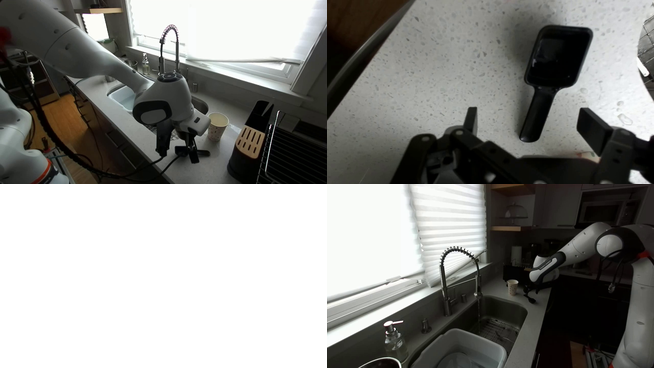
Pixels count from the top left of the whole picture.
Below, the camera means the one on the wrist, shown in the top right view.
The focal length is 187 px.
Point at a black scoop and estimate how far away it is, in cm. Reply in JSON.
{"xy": [558, 56], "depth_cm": 14.5}
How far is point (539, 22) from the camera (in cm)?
15.3
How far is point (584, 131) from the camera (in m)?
0.148
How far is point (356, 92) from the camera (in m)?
0.202
